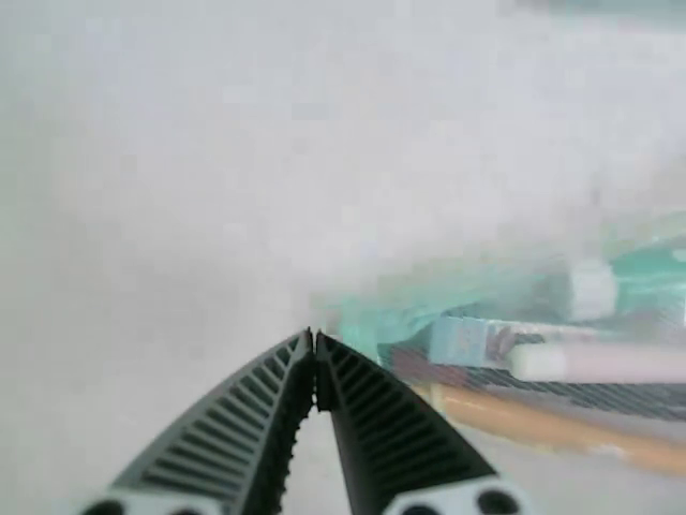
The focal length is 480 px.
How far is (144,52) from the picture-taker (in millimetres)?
152

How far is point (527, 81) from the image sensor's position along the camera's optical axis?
0.145 meters

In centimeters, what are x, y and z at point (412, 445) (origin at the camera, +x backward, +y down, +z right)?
(-9.2, 3.6, 1.3)

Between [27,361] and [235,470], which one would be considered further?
[27,361]

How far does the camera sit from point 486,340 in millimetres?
156

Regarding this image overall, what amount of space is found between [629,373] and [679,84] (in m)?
0.088

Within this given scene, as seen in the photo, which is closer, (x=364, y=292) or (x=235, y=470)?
(x=235, y=470)

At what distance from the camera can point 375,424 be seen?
0.325 ft

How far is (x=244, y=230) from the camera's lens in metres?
0.157

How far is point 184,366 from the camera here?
0.555 feet

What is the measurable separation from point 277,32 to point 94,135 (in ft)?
0.222

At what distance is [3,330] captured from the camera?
0.173 m

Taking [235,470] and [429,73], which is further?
[429,73]

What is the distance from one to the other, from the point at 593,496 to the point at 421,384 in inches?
2.79

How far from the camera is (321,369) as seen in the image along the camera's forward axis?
0.123 meters

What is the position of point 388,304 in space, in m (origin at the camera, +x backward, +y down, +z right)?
(-0.160, 0.015, 0.015)

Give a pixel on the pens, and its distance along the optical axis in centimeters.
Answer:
[580, 358], 15.2 centimeters

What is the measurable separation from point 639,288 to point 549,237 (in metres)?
0.030
